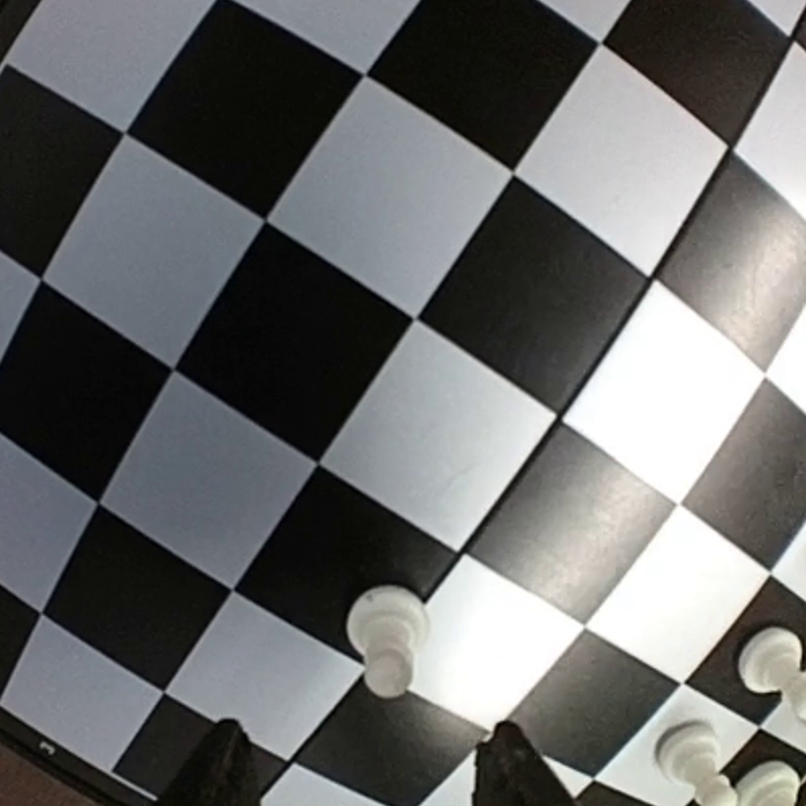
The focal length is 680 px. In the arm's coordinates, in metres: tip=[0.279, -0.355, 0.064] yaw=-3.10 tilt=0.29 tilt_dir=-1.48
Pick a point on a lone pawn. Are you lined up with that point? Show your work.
Lone pawn: pixel (387, 640)
Spot straight below the gripper: (367, 701)
Offset right in the picture ≈ 0.003 m
Offset up in the picture ≈ 0.008 m
Picture right, in the arm's axes = (cos(yaw), sin(yaw)) = (cos(-3.10), sin(-3.10)) = (-0.999, -0.042)
Picture up, in the arm's axes = (-sin(yaw), cos(yaw)) = (0.042, -0.999)
Move = offset right × picture right + offset up × picture up = 0.003 × (-0.999, -0.042) + 0.008 × (0.042, -0.999) = (-0.003, -0.008) m
New position = tip + move = (0.279, -0.355) + (-0.003, -0.008) = (0.276, -0.363) m
Length of the move = √((-0.003)² + (-0.008)²) = 0.009 m
Lined up (within 0.02 m)? 0.009 < 0.02, so yes
